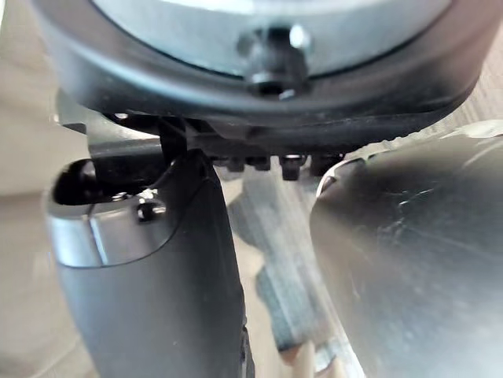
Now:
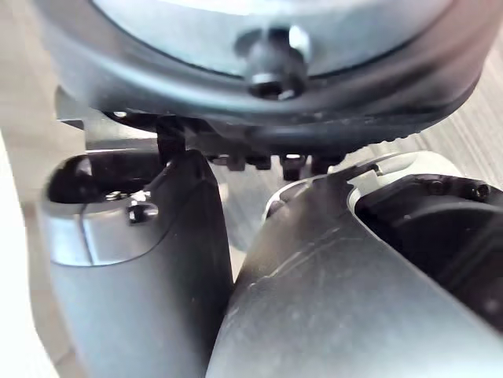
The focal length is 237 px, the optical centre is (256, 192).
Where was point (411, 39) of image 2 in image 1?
on the gripper
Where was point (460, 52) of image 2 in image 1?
on the gripper
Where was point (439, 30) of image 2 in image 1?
on the gripper
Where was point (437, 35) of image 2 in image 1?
on the gripper
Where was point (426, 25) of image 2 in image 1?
on the gripper
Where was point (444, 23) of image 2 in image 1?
on the gripper
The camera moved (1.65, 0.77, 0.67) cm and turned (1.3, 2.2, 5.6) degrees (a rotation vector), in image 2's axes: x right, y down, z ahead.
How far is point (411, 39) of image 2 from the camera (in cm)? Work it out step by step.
Same point in image 1: it moves with the camera, so can't triangulate
Depth by eye ≈ 3.5 cm
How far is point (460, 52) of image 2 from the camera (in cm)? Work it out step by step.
Same point in image 1: it moves with the camera, so can't triangulate
Depth by eye ≈ 3.9 cm
